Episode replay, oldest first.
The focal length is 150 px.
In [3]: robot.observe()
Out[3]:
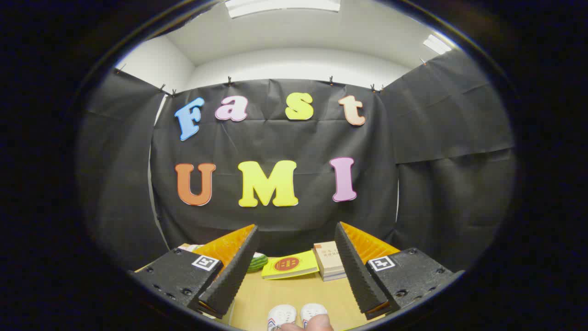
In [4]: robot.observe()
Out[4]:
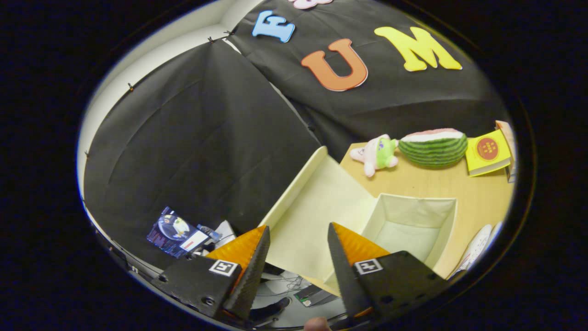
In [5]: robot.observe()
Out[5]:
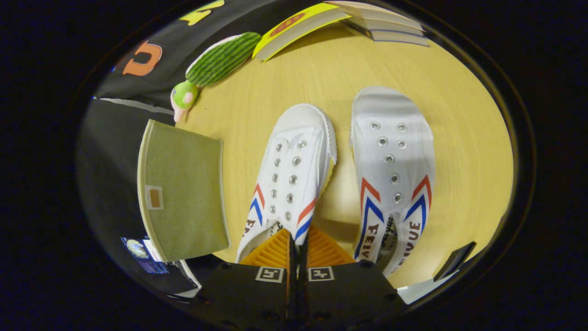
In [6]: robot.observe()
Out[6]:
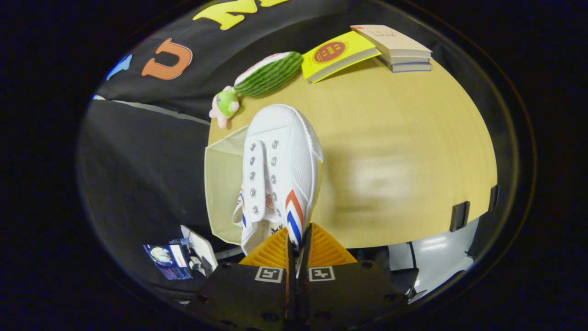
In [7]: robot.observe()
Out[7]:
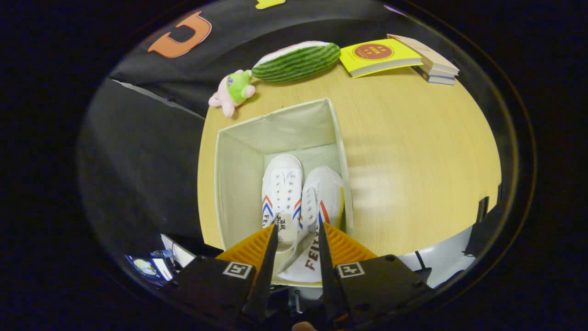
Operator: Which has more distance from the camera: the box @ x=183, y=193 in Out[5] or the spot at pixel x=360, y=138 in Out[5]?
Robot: The box @ x=183, y=193 in Out[5]
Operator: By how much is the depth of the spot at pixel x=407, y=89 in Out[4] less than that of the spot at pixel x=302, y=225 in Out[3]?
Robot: 39.4 cm
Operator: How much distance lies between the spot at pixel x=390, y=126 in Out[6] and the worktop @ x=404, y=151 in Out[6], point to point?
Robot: About 5.0 cm
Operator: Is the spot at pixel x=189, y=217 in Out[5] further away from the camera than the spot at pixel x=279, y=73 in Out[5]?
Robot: No
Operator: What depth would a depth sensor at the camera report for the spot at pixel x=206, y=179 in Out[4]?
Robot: About 77.9 cm
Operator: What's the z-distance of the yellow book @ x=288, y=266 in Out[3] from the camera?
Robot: About 54.3 cm
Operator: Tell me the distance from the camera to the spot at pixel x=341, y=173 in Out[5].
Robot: About 18.2 cm
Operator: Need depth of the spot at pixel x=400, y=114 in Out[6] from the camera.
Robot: About 17.9 cm
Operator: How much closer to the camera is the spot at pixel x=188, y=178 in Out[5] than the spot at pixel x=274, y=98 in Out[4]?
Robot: 59.1 cm
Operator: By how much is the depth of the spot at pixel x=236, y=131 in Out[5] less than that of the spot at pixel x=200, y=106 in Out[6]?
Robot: 33.9 cm
